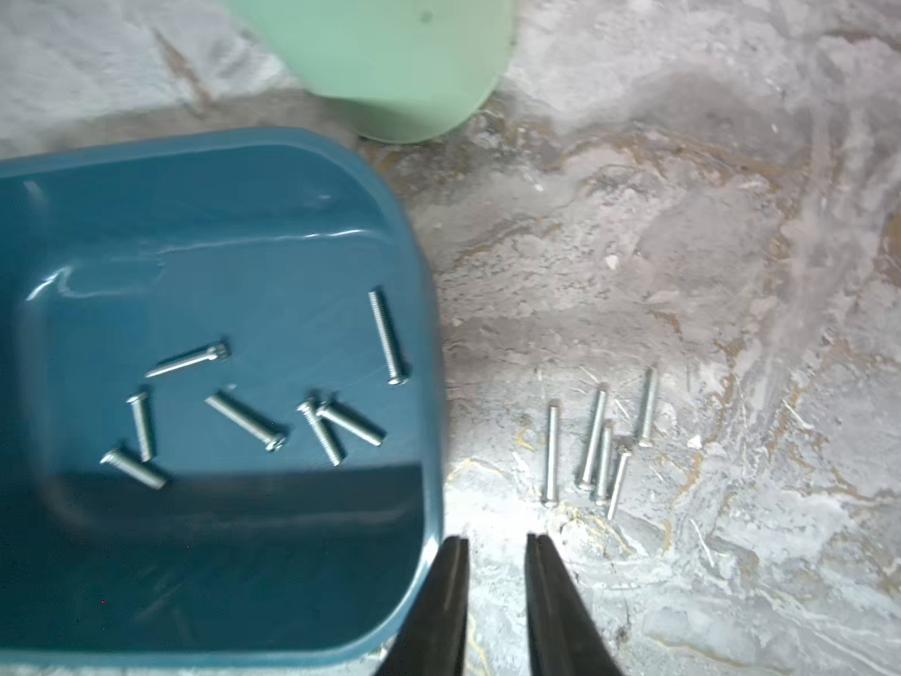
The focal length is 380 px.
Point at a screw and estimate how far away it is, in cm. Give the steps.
Position in the image: (272, 439)
Edges: (208, 397), (281, 446)
Size in pixels = sqrt((281 - 208)**2 + (446 - 397)**2) = 88 px
Real size ~ 4.5 cm
Distance = focal length * real size / size in pixels = 380 * 4.5 / 88 = 19.4 cm
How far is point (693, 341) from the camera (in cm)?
17.6
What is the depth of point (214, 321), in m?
0.196
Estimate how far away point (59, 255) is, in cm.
19.6
